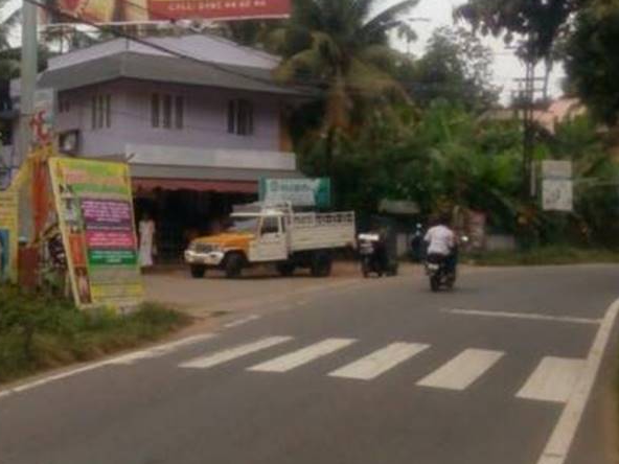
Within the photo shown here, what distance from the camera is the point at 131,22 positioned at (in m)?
30.8

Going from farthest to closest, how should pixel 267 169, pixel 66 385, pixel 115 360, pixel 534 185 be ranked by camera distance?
pixel 534 185, pixel 267 169, pixel 115 360, pixel 66 385

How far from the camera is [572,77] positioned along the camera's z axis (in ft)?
57.3

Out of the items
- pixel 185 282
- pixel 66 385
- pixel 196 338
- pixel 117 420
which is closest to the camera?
pixel 117 420

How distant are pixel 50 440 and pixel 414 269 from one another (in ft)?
94.8

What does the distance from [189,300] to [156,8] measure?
924 cm

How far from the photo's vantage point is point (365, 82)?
122 ft

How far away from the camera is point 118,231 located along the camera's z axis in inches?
739

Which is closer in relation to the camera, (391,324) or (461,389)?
(461,389)

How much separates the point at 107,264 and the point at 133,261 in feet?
2.12

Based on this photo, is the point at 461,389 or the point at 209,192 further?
the point at 209,192

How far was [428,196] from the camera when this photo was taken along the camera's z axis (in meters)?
42.5

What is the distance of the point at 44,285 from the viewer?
1697 cm

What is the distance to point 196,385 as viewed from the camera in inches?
494

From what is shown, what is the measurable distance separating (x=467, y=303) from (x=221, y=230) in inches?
627

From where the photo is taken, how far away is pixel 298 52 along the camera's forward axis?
124 ft

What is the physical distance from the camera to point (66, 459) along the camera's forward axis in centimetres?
876

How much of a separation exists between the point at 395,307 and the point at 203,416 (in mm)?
11988

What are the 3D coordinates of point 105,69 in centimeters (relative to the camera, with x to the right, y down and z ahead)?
(-538, -430, 3510)

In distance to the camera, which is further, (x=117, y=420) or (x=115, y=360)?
(x=115, y=360)

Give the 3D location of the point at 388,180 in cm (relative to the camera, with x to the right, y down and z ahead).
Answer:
(239, -158, 4139)

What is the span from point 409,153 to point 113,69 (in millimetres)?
10793

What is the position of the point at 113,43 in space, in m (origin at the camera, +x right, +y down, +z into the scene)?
(-5.47, -5.28, 37.19)
